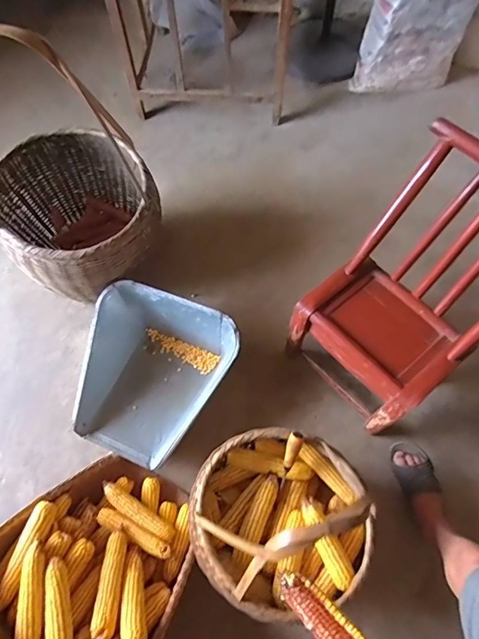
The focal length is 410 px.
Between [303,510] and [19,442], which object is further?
[19,442]

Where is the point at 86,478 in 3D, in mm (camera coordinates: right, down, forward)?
(-404, 421, 1032)

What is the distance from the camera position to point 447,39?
5.903 ft

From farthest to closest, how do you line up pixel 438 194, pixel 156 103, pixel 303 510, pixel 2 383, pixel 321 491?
1. pixel 156 103
2. pixel 438 194
3. pixel 2 383
4. pixel 321 491
5. pixel 303 510

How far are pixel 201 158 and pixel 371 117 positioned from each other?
30.88 inches

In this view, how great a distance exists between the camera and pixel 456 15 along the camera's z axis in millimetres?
1742

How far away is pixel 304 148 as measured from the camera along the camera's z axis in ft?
5.84

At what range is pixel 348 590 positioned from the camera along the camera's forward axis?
0.81 m

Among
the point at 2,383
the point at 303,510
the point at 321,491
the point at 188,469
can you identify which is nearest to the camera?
the point at 303,510

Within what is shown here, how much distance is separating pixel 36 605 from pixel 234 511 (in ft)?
1.53

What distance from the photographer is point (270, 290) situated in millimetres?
1525

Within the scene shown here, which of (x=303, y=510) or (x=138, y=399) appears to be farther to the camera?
(x=138, y=399)

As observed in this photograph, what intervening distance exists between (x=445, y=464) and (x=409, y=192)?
792 mm

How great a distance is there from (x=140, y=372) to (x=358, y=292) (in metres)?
0.69

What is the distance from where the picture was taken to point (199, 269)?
1.48 meters

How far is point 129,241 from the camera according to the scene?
3.711 ft

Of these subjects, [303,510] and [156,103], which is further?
[156,103]

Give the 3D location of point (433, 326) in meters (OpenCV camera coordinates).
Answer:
(0.484, 0.023, 1.070)

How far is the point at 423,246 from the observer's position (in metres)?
1.08

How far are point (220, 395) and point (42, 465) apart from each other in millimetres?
568

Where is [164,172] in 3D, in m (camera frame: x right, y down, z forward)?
(-0.287, -0.544, 1.599)

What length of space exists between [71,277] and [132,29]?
1.16 metres

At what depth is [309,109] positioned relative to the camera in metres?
1.85
